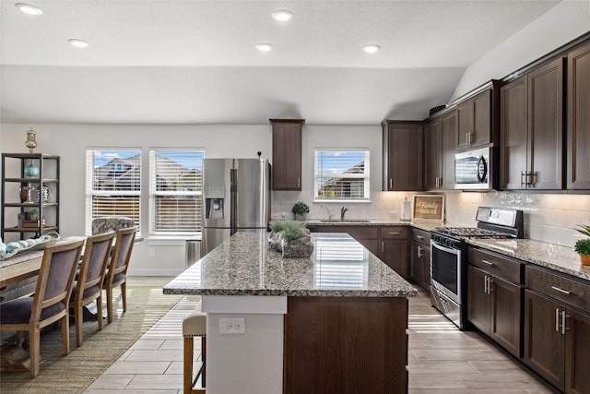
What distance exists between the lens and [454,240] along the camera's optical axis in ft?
11.8

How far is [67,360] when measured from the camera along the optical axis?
9.53ft

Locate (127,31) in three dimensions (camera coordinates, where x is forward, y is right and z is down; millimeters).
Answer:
(3564, -1613, -1591)

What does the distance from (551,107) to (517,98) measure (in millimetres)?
504

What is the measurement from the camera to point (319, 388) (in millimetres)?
1701

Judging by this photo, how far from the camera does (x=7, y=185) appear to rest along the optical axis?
223 inches

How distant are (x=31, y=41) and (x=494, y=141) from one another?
4.80 m

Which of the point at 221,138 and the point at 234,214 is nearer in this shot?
the point at 234,214

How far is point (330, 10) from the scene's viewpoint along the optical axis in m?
3.12

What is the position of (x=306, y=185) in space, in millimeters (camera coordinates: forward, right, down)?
(5898, 184, -191)

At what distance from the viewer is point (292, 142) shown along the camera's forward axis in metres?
5.53

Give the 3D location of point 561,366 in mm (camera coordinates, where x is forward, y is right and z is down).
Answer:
(2303, 1662, 1056)

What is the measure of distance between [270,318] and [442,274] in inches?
111

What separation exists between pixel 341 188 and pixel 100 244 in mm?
3638

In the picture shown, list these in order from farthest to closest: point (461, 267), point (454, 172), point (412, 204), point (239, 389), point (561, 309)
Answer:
point (412, 204) → point (454, 172) → point (461, 267) → point (561, 309) → point (239, 389)

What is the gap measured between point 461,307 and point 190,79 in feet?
13.6

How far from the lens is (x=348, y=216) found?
5863 mm

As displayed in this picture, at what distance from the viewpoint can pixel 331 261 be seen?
91.5 inches

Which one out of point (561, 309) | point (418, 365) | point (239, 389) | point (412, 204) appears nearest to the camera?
point (239, 389)

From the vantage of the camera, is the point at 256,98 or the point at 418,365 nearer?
the point at 418,365

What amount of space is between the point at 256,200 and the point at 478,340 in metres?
2.97

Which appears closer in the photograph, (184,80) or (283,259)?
(283,259)

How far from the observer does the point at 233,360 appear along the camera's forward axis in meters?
1.70
